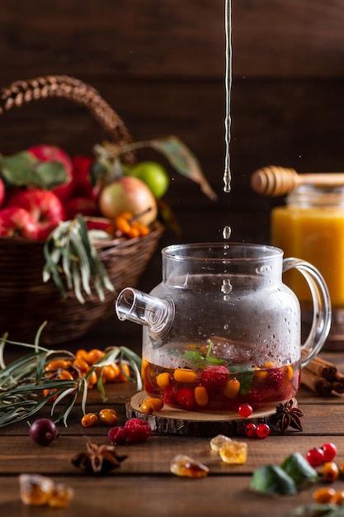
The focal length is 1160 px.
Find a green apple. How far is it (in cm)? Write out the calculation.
Location: (152, 177)
Opposite edges: (138, 163), (167, 189)
Span in pixels = √((167 − 138)² + (189 − 163)²) = 39 px
Physical span ≈ 4.3 cm
Depth = focal length × physical span ÷ span in pixels = 1160 × 4.3 ÷ 39 = 127.9 cm
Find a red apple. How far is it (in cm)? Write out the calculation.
Location: (128, 200)
Opposite edges: (100, 193), (157, 206)
Span in pixels = √((157 − 100)² + (206 − 193)²) = 58 px
Physical span ≈ 6.1 cm
Depth = focal length × physical span ÷ span in pixels = 1160 × 6.1 ÷ 58 = 122.0 cm
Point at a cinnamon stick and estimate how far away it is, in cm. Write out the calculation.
Location: (322, 367)
Opposite edges: (301, 356), (343, 376)
Span in pixels = √((343 − 301)² + (376 − 356)²) = 47 px
Physical span ≈ 4.0 cm
Depth = focal length × physical span ÷ span in pixels = 1160 × 4.0 ÷ 47 = 98.7 cm
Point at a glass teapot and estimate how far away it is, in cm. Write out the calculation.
Location: (226, 327)
Opposite edges: (120, 319), (330, 314)
Span in pixels = √((330 − 120)² + (319 − 314)²) = 210 px
Physical span ≈ 16.3 cm
Depth = focal length × physical span ÷ span in pixels = 1160 × 16.3 ÷ 210 = 90.0 cm
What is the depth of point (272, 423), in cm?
89.0
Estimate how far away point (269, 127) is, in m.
1.41
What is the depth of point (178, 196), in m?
1.42
